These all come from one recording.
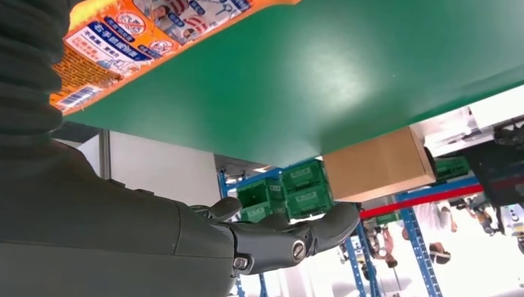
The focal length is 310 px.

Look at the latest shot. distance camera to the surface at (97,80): 202 mm
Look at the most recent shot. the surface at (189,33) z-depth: 191 mm
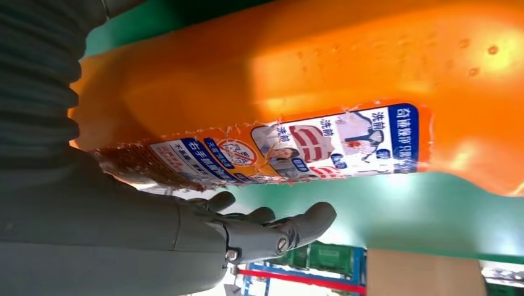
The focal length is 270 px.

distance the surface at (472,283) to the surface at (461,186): 382 mm
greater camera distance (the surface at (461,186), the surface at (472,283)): the surface at (472,283)
